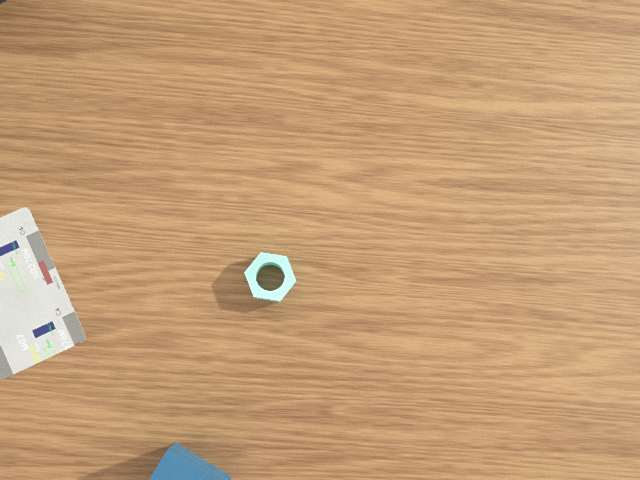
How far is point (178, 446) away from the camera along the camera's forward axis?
456 mm

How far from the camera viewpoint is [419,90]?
50.2cm

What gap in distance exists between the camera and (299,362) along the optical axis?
475mm

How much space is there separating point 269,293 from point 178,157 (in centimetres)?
9.9

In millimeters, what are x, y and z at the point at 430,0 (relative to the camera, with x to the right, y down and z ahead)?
(69, -149, 510)

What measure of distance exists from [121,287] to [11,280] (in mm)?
63

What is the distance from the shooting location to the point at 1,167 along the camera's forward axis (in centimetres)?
48.2

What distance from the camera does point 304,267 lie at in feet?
1.584

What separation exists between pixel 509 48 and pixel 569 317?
0.169 metres

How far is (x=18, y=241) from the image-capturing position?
47.5 centimetres

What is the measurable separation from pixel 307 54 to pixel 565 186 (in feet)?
0.577

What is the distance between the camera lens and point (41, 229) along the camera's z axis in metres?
0.478

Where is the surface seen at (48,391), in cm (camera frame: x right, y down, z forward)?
(-15.4, 8.6, 46.5)

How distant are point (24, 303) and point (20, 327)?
0.014 meters

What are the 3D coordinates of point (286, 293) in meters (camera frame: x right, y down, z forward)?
(-0.019, 0.031, 0.478)

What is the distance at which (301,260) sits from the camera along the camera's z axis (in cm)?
48.3

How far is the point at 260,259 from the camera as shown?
468mm

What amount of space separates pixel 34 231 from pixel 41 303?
4.2 cm
